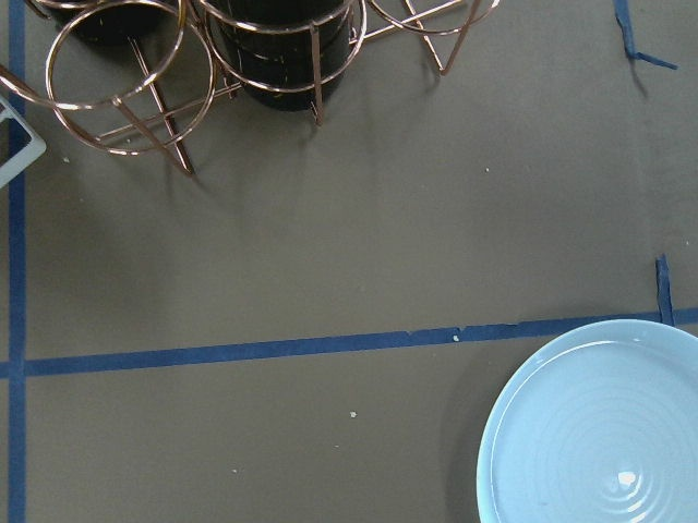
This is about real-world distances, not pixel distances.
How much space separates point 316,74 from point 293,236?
10.1 cm

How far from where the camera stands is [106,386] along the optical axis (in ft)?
0.977

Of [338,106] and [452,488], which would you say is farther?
[338,106]

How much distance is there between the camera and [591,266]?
322 mm

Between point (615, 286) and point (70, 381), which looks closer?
point (70, 381)

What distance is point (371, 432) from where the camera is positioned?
0.303m

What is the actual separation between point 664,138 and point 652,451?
0.660 ft

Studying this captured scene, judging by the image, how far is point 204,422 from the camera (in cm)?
29.8

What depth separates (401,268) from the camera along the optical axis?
31.5 cm

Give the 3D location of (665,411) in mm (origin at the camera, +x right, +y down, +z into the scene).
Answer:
(196, 92, 313)

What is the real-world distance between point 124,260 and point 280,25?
0.171m

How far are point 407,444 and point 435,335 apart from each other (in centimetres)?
6.7

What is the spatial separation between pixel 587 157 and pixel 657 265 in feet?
0.271

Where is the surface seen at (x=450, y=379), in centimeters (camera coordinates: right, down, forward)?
(6.2, 7.1, 31.0)

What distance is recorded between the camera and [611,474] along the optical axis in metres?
0.308

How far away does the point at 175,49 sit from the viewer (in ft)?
0.681

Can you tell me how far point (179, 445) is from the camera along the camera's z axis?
0.972 ft

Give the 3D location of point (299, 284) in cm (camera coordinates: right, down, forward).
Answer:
(-3.0, 1.3, 31.0)

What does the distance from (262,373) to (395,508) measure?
0.368 feet

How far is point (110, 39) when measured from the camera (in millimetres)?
309
